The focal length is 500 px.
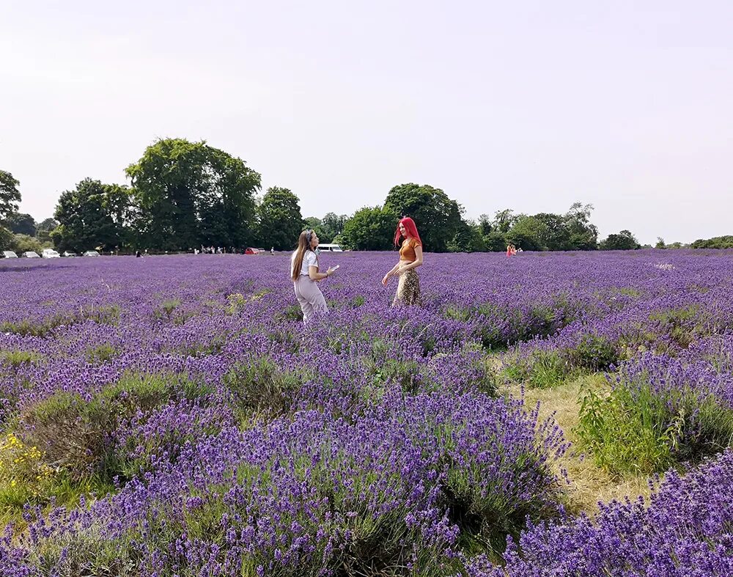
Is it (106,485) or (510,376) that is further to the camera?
(510,376)

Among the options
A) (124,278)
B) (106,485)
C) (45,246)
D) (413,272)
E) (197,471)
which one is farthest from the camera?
(45,246)

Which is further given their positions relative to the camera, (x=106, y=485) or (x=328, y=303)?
(x=328, y=303)

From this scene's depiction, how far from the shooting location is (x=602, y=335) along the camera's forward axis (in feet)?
14.4

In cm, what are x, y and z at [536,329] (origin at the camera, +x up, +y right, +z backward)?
(-49, 201, -591)

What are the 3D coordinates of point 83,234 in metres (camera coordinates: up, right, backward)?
(4.77, -25.24, -44.41)

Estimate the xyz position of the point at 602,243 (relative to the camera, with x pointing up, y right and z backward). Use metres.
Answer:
(5.68, 29.46, -62.31)

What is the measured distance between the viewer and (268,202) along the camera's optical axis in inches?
2044

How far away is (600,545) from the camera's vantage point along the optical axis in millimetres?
1392

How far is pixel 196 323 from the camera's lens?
4863 millimetres

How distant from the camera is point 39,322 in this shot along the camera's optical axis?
5715 mm

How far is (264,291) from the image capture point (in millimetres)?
7988

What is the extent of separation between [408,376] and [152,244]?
42.7 metres

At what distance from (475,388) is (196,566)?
2228 mm

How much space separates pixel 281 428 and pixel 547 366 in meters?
2.73

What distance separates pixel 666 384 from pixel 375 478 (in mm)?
1794

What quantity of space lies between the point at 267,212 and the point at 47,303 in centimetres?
4392

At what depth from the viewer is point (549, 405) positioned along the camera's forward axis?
143 inches

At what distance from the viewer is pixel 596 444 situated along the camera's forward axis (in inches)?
112

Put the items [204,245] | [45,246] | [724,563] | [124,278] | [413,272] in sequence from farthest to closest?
[45,246], [204,245], [124,278], [413,272], [724,563]

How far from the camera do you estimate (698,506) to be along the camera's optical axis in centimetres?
154

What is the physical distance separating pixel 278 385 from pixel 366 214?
1729 inches

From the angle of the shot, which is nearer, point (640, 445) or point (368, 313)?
point (640, 445)
